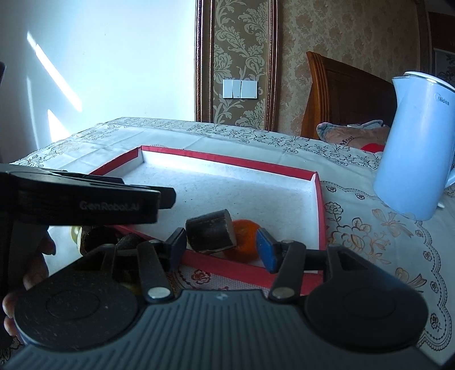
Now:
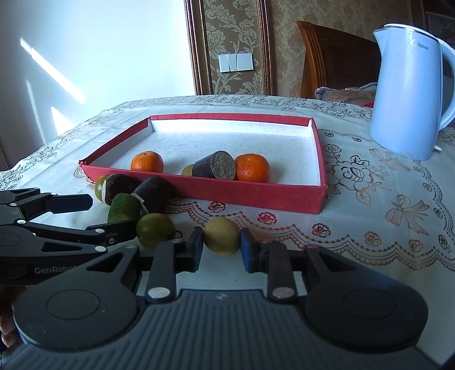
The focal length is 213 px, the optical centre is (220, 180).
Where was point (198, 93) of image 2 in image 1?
[197, 117]
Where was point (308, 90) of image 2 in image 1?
[310, 123]
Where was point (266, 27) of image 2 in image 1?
[274, 55]
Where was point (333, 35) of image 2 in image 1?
[342, 68]
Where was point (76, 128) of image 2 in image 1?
[68, 139]
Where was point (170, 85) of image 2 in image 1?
[170, 105]
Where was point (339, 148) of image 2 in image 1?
[340, 207]
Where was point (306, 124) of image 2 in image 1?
[309, 178]
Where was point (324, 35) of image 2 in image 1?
[332, 68]
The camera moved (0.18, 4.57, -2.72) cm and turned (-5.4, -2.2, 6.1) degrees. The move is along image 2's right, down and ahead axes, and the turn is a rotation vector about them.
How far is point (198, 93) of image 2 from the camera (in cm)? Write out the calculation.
In image 1: (197, 117)
Lens distortion: too large to triangulate
Estimated depth: about 93.6 cm
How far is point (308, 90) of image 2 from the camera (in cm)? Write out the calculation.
In image 1: (310, 123)
Lens distortion: too large to triangulate
Estimated depth: about 108.0 cm
